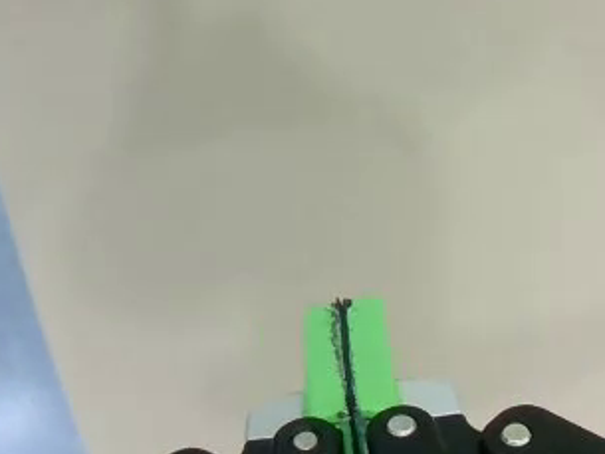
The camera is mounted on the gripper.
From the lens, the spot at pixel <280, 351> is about 18.0 inches away.
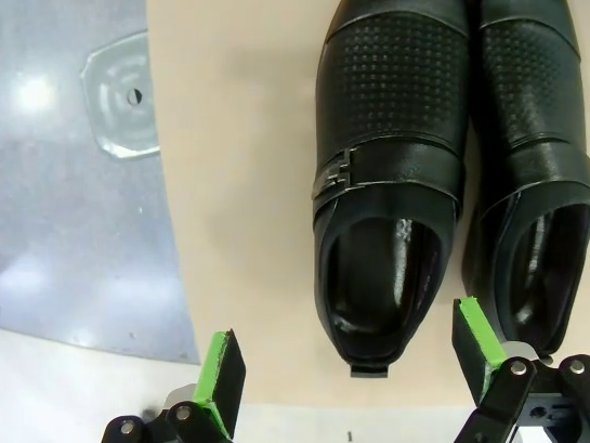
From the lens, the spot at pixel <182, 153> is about 11.0 inches away.
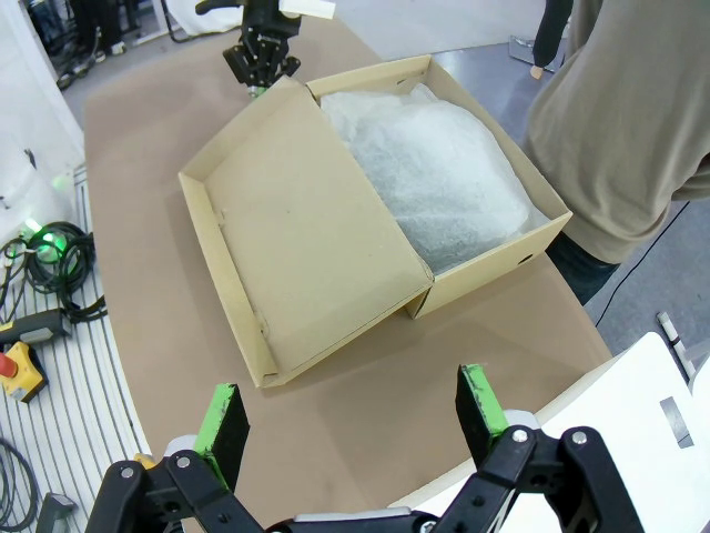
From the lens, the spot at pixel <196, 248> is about 20.8 inches away.
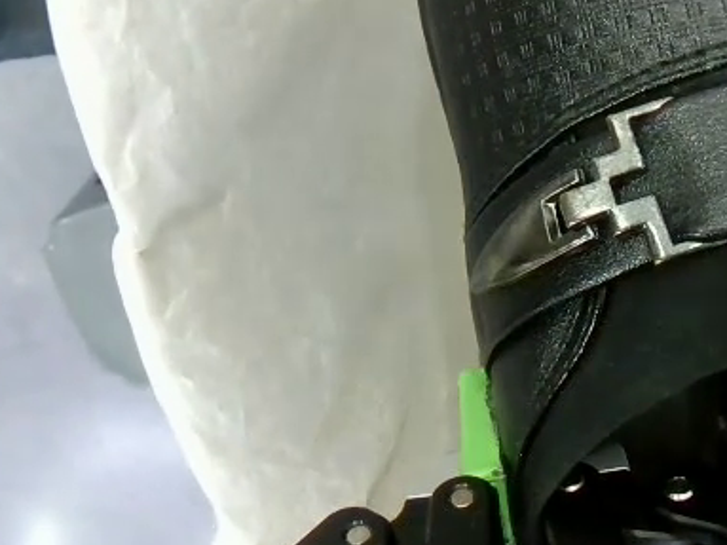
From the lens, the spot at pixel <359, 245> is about 7.9 inches away.
